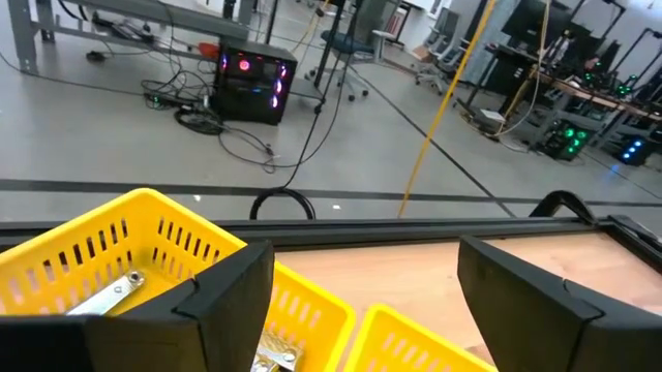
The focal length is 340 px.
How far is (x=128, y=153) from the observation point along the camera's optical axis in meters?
1.674

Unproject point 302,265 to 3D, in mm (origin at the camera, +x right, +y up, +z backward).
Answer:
(-26, -63, -277)

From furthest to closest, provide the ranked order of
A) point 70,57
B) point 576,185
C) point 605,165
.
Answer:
point 605,165
point 576,185
point 70,57

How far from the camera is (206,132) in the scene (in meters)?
2.048

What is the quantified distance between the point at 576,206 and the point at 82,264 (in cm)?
63.2

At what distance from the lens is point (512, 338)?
7.8 cm

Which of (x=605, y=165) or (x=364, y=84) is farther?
(x=605, y=165)

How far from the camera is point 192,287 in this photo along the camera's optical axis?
0.070 meters

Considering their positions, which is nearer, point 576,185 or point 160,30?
point 160,30

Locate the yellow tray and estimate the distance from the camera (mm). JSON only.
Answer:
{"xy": [125, 259], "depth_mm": 212}

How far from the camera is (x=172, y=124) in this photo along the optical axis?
201.4cm

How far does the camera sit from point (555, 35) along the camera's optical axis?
3.729 meters

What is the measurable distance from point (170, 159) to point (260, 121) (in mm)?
824

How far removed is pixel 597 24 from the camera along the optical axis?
410.2cm

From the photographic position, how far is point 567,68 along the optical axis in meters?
3.907

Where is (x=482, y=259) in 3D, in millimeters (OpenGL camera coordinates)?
(40, -19, -91)

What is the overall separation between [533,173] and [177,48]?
3.471m

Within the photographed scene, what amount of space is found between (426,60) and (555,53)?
176.6cm
